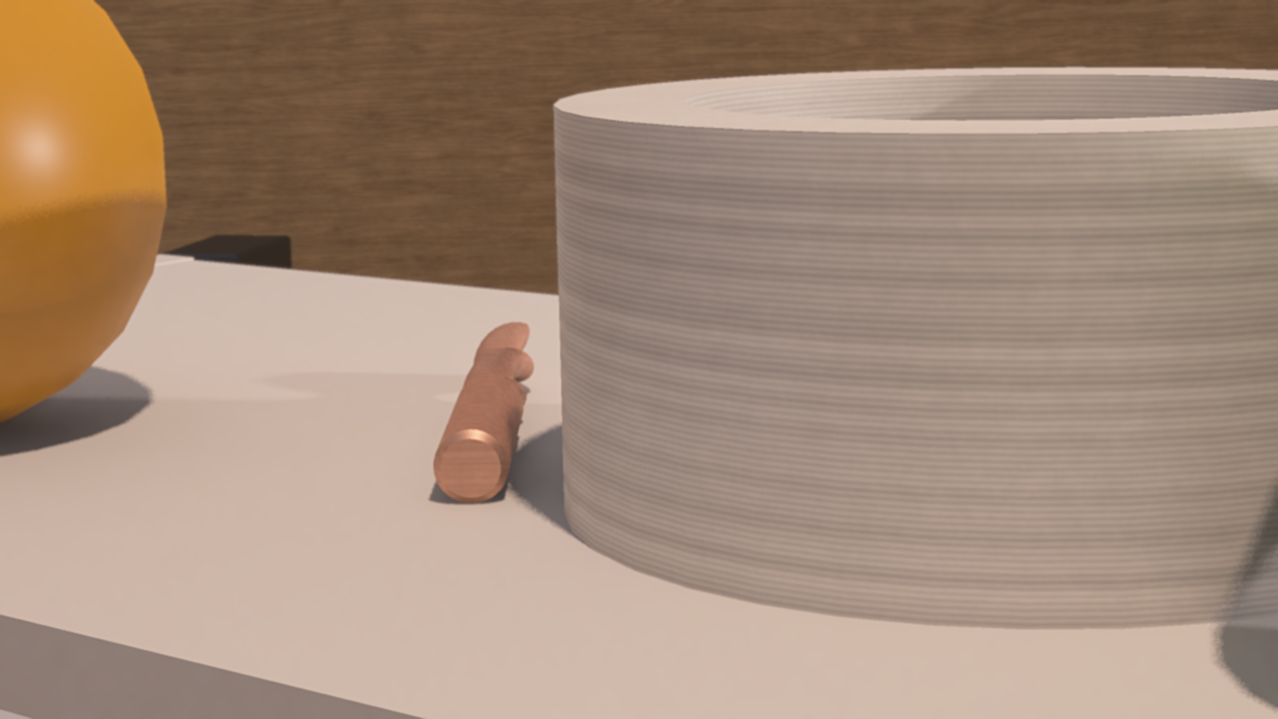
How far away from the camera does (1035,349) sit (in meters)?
0.222

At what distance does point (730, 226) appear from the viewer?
0.762 feet

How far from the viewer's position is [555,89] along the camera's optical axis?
150.22 inches

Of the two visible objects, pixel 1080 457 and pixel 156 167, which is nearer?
pixel 1080 457

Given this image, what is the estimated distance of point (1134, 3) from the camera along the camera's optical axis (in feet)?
12.788

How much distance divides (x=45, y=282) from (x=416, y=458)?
5.3 cm

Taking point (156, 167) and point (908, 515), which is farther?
point (156, 167)

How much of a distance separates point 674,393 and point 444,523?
4.4 centimetres

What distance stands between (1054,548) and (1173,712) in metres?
0.027

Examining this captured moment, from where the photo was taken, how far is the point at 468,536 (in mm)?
266

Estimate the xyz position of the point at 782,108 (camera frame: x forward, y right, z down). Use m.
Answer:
(0.299, 0.018, -0.032)

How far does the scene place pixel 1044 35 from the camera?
389.0cm

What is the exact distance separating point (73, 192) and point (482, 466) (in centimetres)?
6.8

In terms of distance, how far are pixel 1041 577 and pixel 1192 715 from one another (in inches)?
1.10

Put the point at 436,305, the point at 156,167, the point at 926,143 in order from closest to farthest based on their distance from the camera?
the point at 926,143 → the point at 156,167 → the point at 436,305

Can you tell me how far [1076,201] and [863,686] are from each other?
50mm

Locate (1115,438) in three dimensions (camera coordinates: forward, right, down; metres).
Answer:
(0.223, 0.045, 0.008)

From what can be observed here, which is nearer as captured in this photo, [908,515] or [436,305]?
[908,515]

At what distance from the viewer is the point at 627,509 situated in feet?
0.822

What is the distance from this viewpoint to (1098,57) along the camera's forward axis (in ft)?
12.818

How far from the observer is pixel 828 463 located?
0.754 ft

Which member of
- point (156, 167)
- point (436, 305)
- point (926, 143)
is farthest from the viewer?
point (436, 305)

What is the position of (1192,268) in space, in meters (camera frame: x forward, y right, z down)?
(0.221, 0.052, -0.009)
